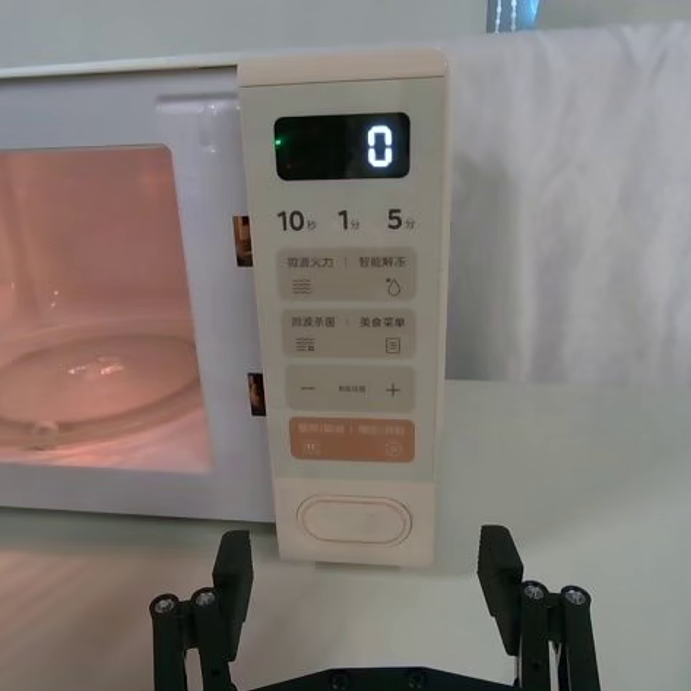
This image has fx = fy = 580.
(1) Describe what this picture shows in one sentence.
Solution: A white microwave with a lit interior and a display reading 0 sits on a white surface, with two black gripper jaws in front of it.
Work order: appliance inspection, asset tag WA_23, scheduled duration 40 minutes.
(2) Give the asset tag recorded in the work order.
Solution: The asset tag is WA_23.
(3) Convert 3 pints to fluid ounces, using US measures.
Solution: 48 US fluid ounces
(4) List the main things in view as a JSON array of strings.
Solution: ["microwave oven", "control panel", "digital display", "buttons", "glass turntable", "white surface", "black gripper jaws"]
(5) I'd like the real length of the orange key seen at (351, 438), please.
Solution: 6 cm.
